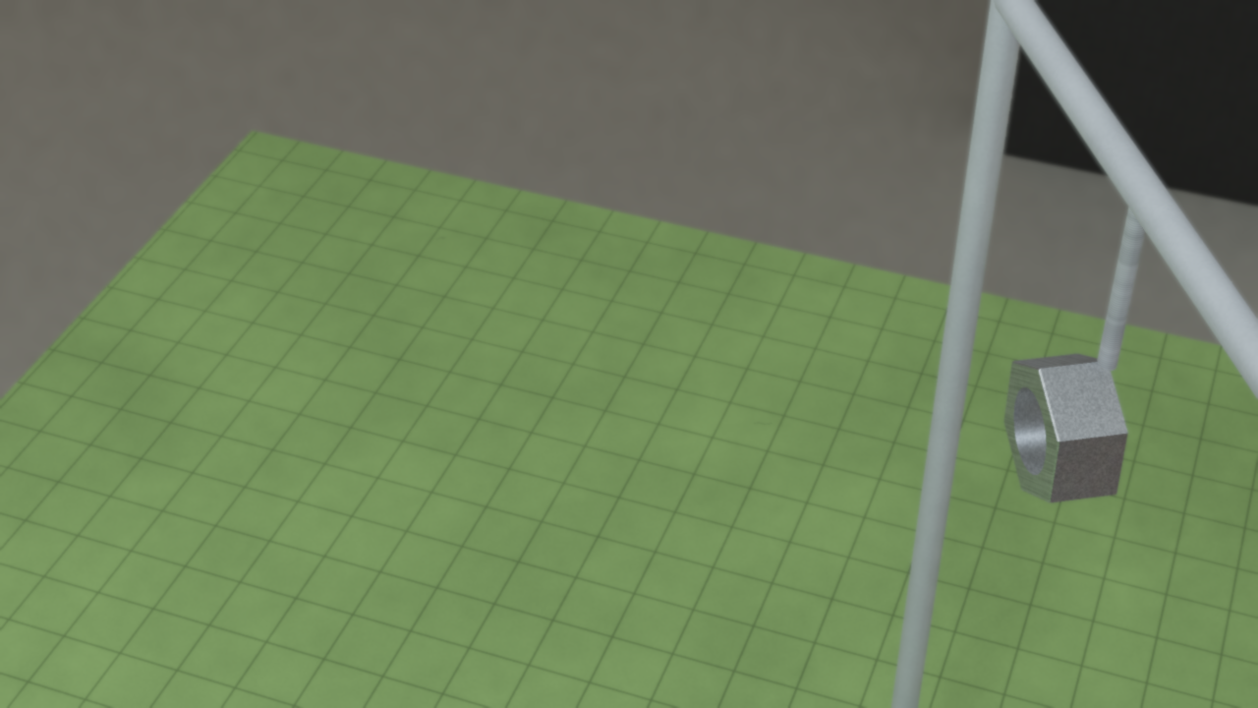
Let me check the distance from the point at (1192, 321) to the nut near (1064, 428). Report lengths in feet. -> Around 5.7 ft.
Checking: how far is the point at (522, 346) from my camera right now, in feet? -> I'd say 2.5 ft.
Please tell me the depth of the nut near (1064, 428) as seen from the camera. Report lengths in feet. -> 1.2 ft.
